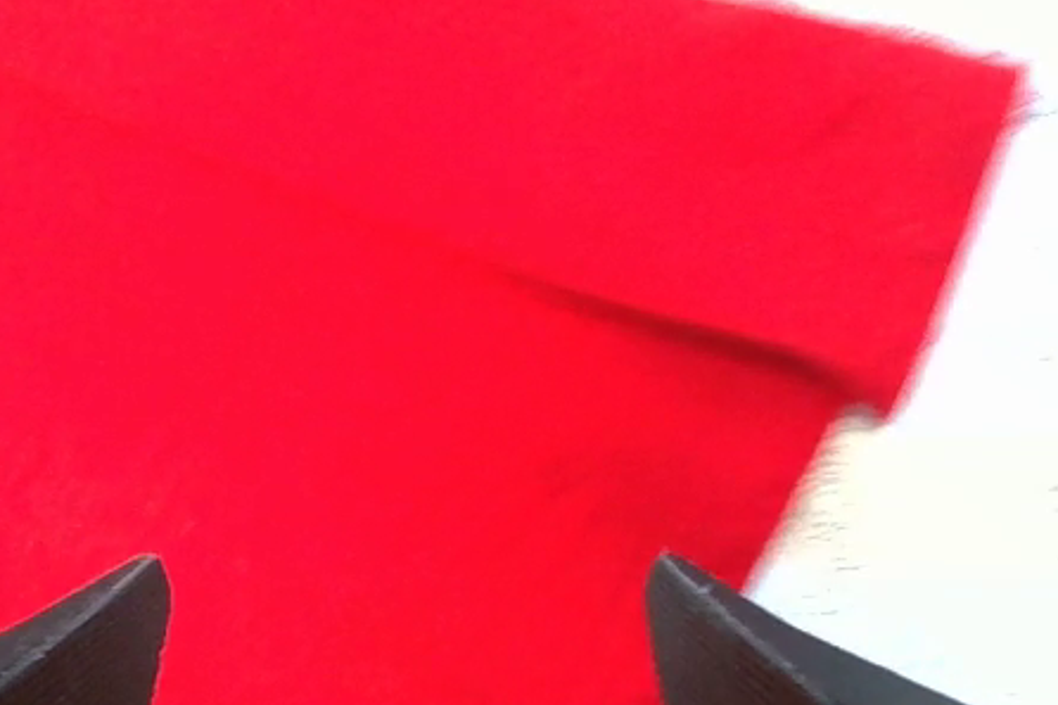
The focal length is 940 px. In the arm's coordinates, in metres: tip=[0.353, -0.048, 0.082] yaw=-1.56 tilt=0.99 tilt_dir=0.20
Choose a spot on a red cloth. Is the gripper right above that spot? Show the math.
Red cloth: pixel (394, 269)
Where the gripper would land: (494, 566)
Error right in the image: about -0.023 m
Error up in the image: about 0.071 m
Image right, in the arm's axes = (cos(yaw), sin(yaw)) = (cos(-1.56), sin(-1.56)) = (0.011, -1.000)
Image up, in the arm's axes = (-sin(yaw), cos(yaw)) = (1.000, 0.011)
Move = error right * image right + error up * image up = -0.023 * (0.011, -1.000) + 0.071 * (1.000, 0.011) = (0.071, 0.024) m
New position = tip + move = (0.353, -0.048) + (0.071, 0.024) = (0.424, -0.024) m
Distance to move = sqrt(0.071^2 + 0.024^2) = 0.075 m
Lined up (within 0.02 m)? 0.075 >= 0.02, so no
